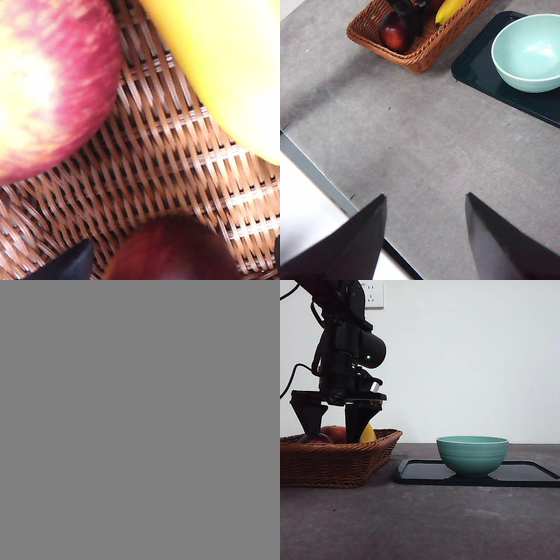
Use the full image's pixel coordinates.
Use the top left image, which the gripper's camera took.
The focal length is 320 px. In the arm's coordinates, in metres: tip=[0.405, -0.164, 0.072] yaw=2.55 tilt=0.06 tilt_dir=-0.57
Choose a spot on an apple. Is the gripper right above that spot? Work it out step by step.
Apple: pixel (25, 85)
Going straight down, the gripper lands at: (192, 198)
Error right in the picture ≈ -0.040 m
Error up in the picture ≈ 0.062 m
Picture right, in the arm's axes = (cos(yaw), sin(yaw)) = (cos(2.55), sin(2.55)) = (-0.830, 0.558)
Picture up, in the arm's axes = (-sin(yaw), cos(yaw)) = (-0.558, -0.830)
Move = error right × picture right + error up × picture up = -0.040 × (-0.830, 0.558) + 0.062 × (-0.558, -0.830) = (-0.001, -0.074) m
Goal = tip + move = (0.405, -0.164) + (-0.001, -0.074) = (0.404, -0.238) m
Length of the move = √((-0.001)² + (-0.074)²) = 0.074 m
Lined up (within 0.02 m)? 0.074 ≥ 0.02, so no
